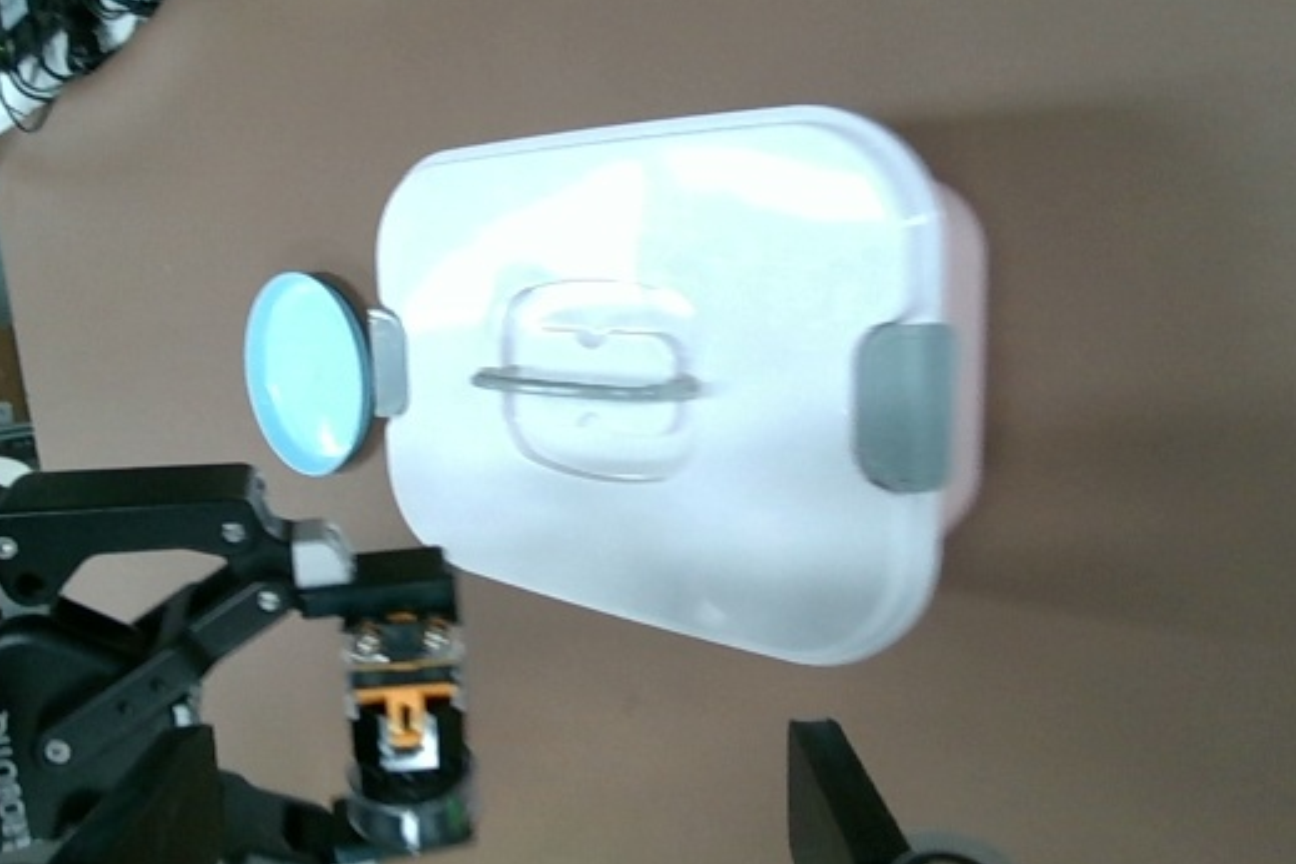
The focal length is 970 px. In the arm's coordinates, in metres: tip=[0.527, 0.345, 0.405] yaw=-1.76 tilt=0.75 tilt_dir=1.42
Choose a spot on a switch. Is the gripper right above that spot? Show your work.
Switch: pixel (400, 717)
Going straight down, the gripper lands at: (1113, 416)
Offset right in the picture ≈ -0.060 m
Offset up in the picture ≈ -0.025 m
Picture right, in the arm's axes = (cos(yaw), sin(yaw)) = (cos(-1.76), sin(-1.76)) = (-0.188, -0.982)
Picture up, in the arm's axes = (-sin(yaw), cos(yaw)) = (0.982, -0.188)
Move = offset right × picture right + offset up × picture up = -0.060 × (-0.188, -0.982) + (-0.025) × (0.982, -0.188) = (-0.013, 0.064) m
New position = tip + move = (0.527, 0.345) + (-0.013, 0.064) = (0.514, 0.409) m
Length of the move = √((-0.013)² + 0.064²) = 0.065 m
Lined up (within 0.02 m)? 0.065 ≥ 0.02, so no
